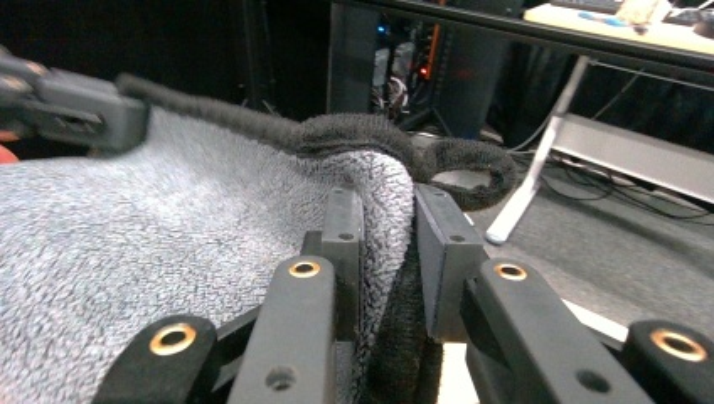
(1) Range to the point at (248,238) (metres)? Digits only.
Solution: 0.128
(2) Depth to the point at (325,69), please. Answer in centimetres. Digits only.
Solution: 140.9
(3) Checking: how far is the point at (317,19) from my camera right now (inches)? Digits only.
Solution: 51.0
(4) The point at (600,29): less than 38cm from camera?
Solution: No
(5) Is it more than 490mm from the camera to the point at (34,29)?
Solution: Yes
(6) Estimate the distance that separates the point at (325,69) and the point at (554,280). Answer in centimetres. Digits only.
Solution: 110.4
